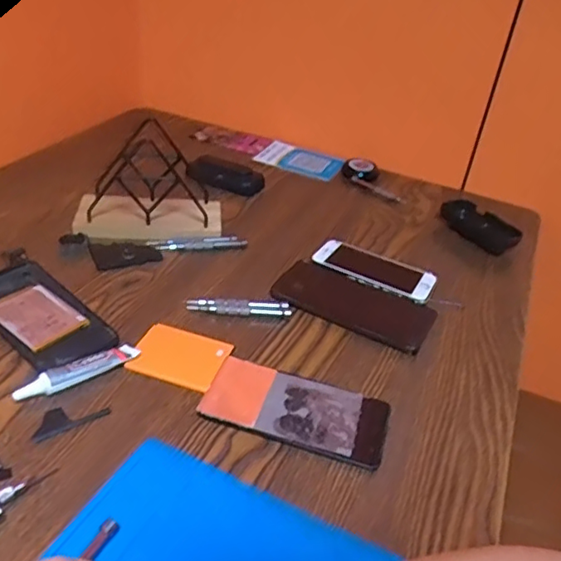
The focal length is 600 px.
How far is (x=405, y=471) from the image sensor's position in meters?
0.46

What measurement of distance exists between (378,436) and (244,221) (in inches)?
13.85

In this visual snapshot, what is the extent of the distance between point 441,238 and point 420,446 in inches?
15.10

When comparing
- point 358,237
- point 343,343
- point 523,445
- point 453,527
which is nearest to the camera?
point 453,527

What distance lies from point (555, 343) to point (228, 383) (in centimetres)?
86.0

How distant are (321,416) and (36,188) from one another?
524 mm

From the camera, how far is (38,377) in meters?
0.48

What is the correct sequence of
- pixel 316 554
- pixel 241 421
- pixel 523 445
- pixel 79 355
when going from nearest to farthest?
1. pixel 316 554
2. pixel 241 421
3. pixel 79 355
4. pixel 523 445

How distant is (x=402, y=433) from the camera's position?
488mm

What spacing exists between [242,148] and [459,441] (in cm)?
62.4

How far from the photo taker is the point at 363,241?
77.2cm

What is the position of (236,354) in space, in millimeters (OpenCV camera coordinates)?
(-41, 69, 555)

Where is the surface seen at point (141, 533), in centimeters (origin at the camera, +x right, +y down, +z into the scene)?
(-9.0, 16.3, 38.5)

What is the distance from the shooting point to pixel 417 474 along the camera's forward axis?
45.9 centimetres

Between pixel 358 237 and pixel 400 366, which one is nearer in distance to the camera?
pixel 400 366

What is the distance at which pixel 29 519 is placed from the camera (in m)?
0.39

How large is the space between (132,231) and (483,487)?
18.25 inches

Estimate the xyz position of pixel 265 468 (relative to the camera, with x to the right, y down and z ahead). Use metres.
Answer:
(-0.012, 0.142, 0.453)

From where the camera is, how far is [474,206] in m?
0.83

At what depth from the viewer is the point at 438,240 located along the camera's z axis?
800 millimetres

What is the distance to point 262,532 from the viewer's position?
39.6cm

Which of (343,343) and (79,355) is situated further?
(343,343)
